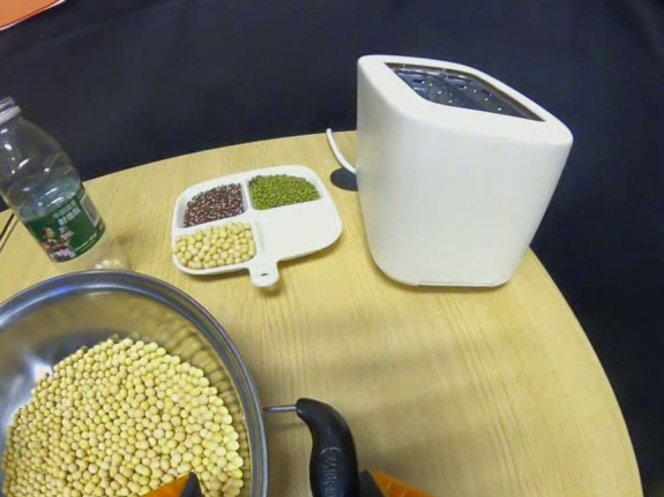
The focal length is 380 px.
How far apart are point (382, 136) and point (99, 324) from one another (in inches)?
8.78

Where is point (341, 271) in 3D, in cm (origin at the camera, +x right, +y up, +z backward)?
(0.7, -1.9, -28.4)

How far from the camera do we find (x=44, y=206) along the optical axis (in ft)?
0.690

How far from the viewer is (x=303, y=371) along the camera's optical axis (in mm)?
212

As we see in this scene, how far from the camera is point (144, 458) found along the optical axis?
0.519ft

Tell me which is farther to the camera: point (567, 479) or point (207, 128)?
point (207, 128)

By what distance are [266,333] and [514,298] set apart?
18.2 cm

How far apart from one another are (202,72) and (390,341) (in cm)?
50.5

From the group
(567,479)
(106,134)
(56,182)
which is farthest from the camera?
(106,134)

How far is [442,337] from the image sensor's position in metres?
0.231

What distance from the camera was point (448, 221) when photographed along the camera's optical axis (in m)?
0.229

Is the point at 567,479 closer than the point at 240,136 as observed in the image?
Yes

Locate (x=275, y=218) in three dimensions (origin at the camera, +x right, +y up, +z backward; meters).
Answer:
(-0.048, 0.031, -0.331)

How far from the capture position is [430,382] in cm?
20.3

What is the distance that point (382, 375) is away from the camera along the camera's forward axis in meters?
0.208

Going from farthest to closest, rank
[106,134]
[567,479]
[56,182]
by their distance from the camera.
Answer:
[106,134] → [56,182] → [567,479]

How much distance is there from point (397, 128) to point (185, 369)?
196 mm

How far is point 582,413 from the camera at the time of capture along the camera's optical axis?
182mm

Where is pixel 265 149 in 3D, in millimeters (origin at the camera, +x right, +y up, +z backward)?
(-83, 158, -504)

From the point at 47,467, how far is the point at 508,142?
1.135ft

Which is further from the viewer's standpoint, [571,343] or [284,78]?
[284,78]

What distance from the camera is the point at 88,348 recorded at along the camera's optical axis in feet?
0.704

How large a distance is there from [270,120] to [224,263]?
39.4cm
